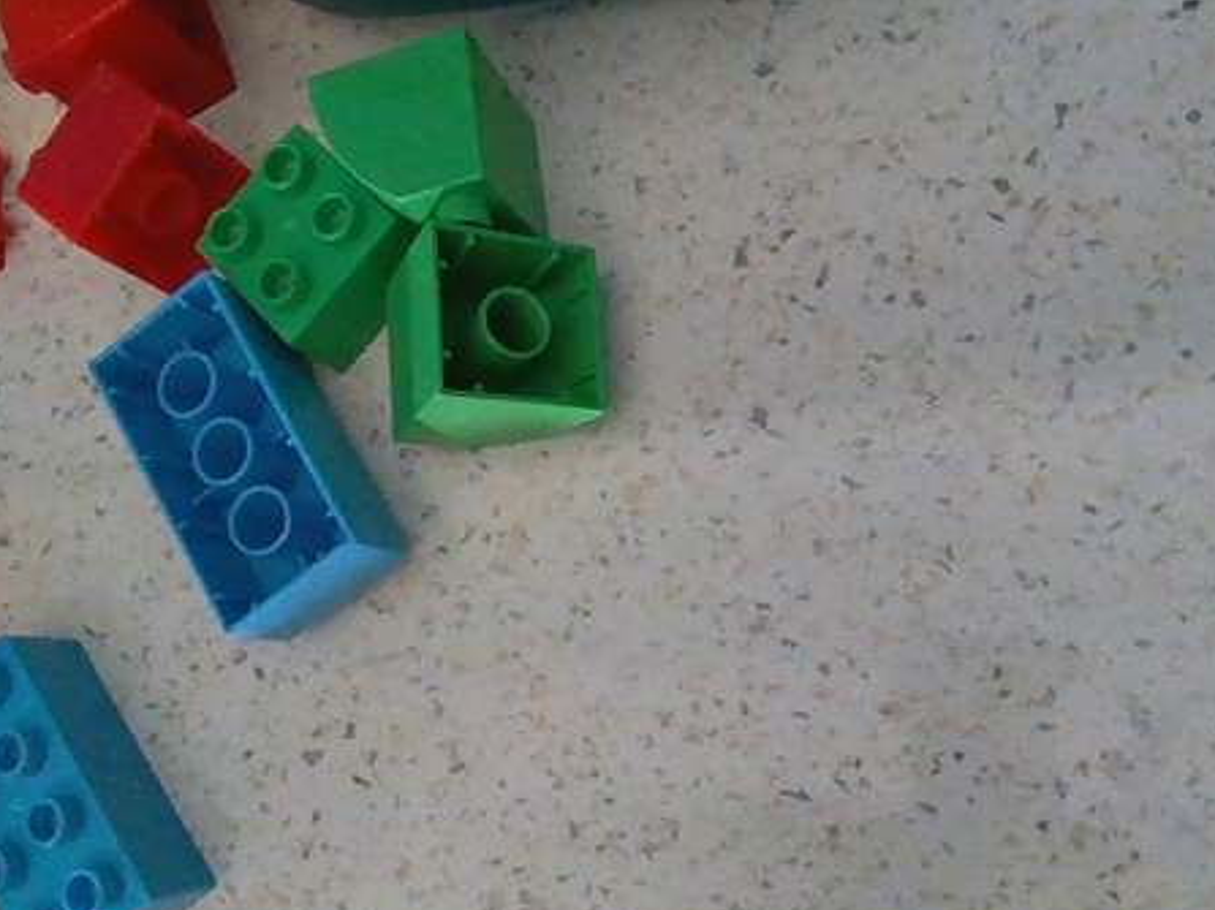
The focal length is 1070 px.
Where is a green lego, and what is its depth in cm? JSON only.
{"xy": [493, 311], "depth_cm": 19.1}
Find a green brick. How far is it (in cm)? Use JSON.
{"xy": [425, 120], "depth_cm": 18.2}
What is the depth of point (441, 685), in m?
0.207
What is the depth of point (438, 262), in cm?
18.5
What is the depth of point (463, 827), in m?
0.203
